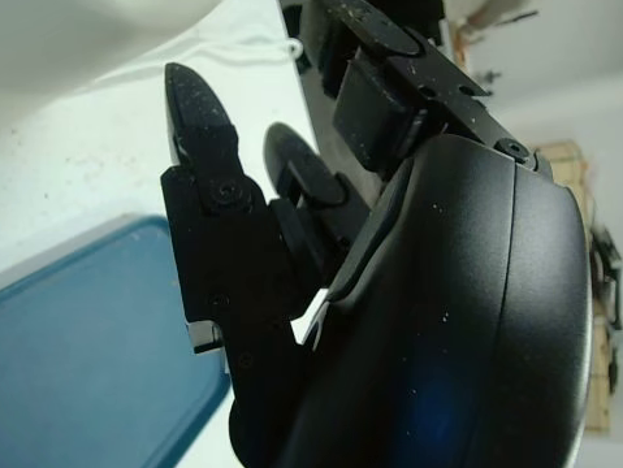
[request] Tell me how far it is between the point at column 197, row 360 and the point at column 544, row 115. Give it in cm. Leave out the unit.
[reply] 353.5
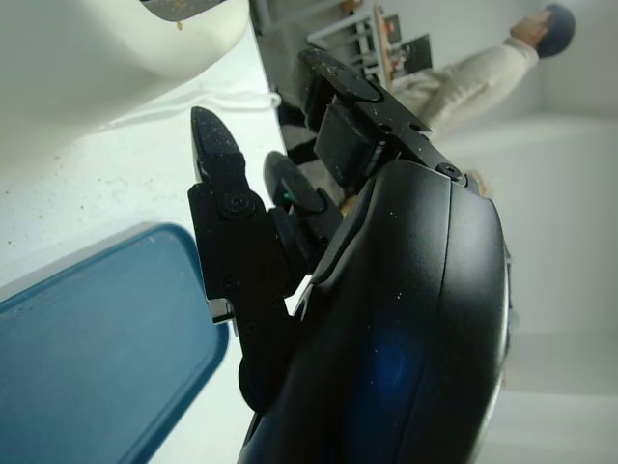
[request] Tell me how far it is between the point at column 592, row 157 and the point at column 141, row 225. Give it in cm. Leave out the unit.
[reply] 393.1
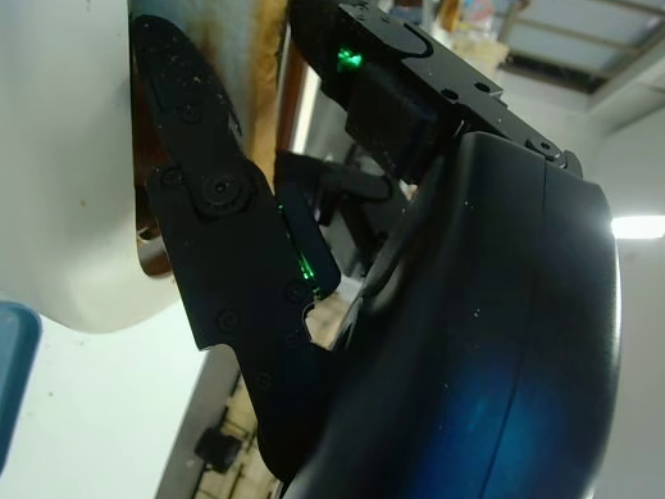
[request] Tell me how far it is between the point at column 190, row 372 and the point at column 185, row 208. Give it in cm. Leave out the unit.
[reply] 54.0
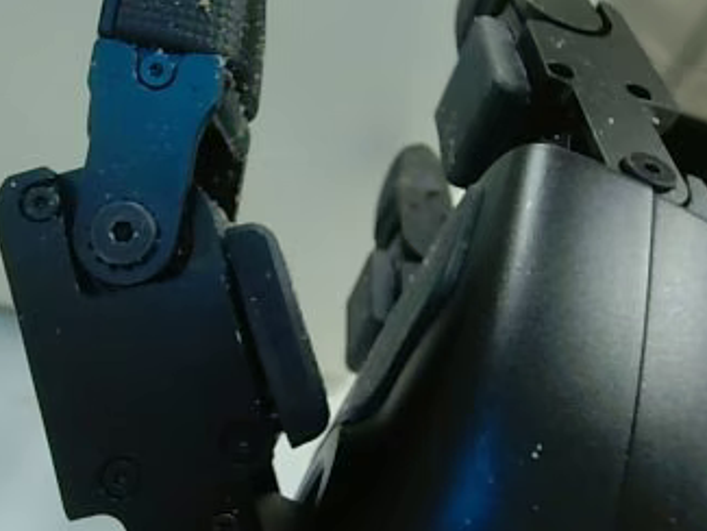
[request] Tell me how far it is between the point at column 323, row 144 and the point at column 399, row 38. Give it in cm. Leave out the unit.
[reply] 4.2
